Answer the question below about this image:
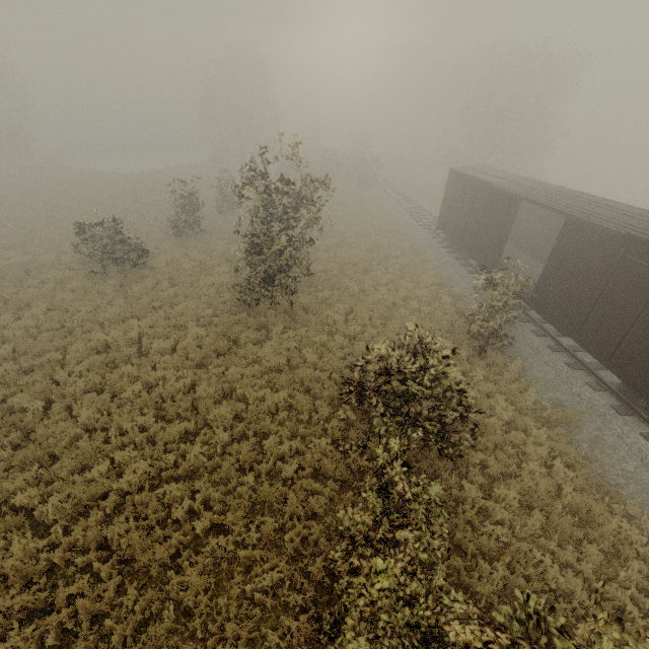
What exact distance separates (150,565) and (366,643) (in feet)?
17.1

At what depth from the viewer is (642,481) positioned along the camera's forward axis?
816cm

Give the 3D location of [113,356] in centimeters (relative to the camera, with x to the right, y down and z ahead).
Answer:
(-754, 114, 1158)

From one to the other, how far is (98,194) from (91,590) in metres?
34.4

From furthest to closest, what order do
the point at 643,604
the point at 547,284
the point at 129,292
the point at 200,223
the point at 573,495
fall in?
the point at 200,223
the point at 129,292
the point at 547,284
the point at 573,495
the point at 643,604

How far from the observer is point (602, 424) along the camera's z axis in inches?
380

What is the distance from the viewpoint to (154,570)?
642cm

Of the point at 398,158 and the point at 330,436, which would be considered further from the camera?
the point at 398,158

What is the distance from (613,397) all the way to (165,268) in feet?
64.5

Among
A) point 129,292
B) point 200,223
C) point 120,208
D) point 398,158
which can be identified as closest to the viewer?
point 129,292

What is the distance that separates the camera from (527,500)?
808cm

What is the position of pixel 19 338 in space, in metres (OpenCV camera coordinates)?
(-11.00, 0.49, 11.71)

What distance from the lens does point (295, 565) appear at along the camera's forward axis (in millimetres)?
6730

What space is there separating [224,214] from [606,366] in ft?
87.2

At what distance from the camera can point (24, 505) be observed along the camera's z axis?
725 cm

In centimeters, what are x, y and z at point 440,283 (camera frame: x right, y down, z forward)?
(650, -230, 1817)

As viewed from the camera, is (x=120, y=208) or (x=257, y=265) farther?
(x=120, y=208)

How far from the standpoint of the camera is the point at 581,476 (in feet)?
28.3

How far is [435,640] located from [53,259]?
910 inches

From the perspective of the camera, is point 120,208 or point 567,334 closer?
point 567,334

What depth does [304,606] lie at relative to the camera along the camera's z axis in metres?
5.78

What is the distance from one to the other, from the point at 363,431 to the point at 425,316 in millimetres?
7601
